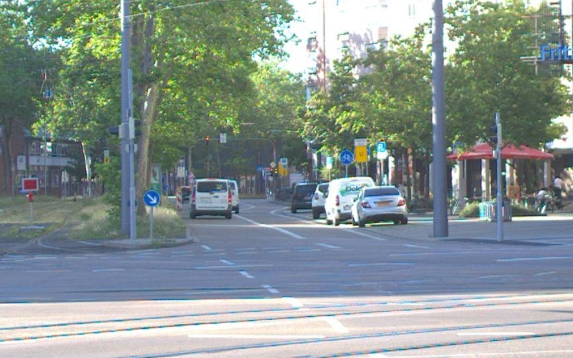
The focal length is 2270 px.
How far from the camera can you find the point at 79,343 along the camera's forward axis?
2235 centimetres

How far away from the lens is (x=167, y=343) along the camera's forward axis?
22.3 metres

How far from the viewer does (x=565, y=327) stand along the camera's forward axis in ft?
79.0

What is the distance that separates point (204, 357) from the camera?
20722 millimetres

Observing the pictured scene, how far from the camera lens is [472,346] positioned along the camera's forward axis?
71.5ft

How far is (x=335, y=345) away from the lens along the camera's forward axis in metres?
21.6

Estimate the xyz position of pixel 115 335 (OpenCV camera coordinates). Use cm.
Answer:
(-179, 162, 2373)

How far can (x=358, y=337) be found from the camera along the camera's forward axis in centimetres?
2318

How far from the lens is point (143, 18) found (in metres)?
79.9

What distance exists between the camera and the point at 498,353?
20324 millimetres
